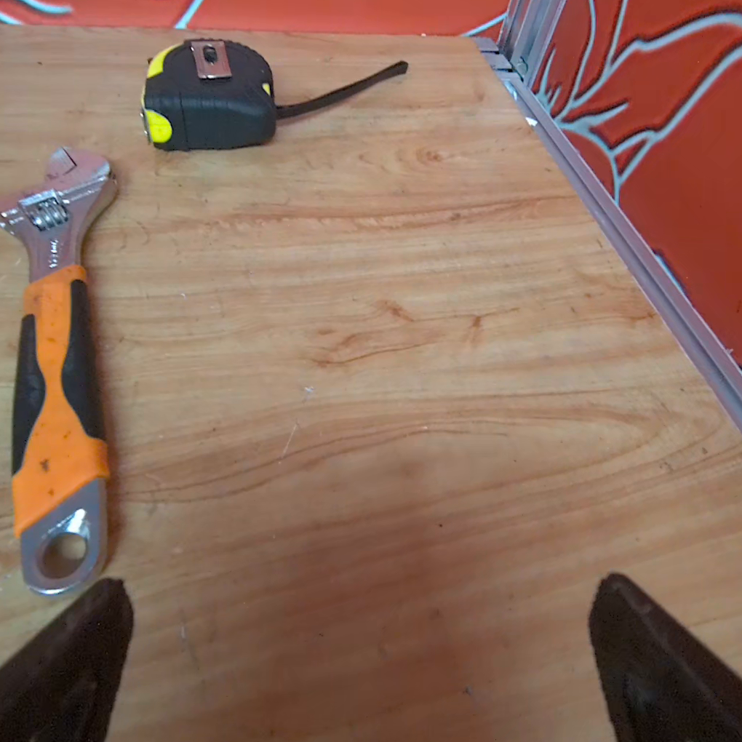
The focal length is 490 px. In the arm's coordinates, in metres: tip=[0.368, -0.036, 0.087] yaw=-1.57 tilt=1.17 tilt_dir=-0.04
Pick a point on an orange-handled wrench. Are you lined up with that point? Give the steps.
Orange-handled wrench: at (56, 382)
Spot straight below the gripper: (340, 666)
Offset right in the picture ≈ -0.108 m
Offset up in the picture ≈ 0.077 m
Picture right, in the arm's axes = (cos(yaw), sin(yaw)) = (cos(-1.57), sin(-1.57)) = (0.001, -1.000)
Picture up, in the arm's axes = (-sin(yaw), cos(yaw)) = (1.000, 0.001)
Move = offset right × picture right + offset up × picture up = -0.108 × (0.001, -1.000) + 0.077 × (1.000, 0.001) = (0.077, 0.108) m
Goal = tip + move = (0.368, -0.036) + (0.077, 0.108) = (0.445, 0.072) m
Length of the move = √(0.077² + 0.108²) = 0.133 m
Lined up (within 0.02 m)? 0.133 ≥ 0.02, so no
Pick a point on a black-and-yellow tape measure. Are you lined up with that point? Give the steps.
Black-and-yellow tape measure: at (207, 100)
Spot straight below the gripper: (340, 666)
Offset right in the picture ≈ -0.085 m
Offset up in the picture ≈ 0.236 m
Picture right, in the arm's axes = (cos(yaw), sin(yaw)) = (cos(-1.57), sin(-1.57)) = (0.001, -1.000)
Picture up, in the arm's axes = (-sin(yaw), cos(yaw)) = (1.000, 0.001)
Move = offset right × picture right + offset up × picture up = -0.085 × (0.001, -1.000) + 0.236 × (1.000, 0.001) = (0.236, 0.085) m
Goal = tip + move = (0.368, -0.036) + (0.236, 0.085) = (0.604, 0.049) m
Length of the move = √(0.236² + 0.085²) = 0.251 m
Lined up (within 0.02 m)? 0.251 ≥ 0.02, so no
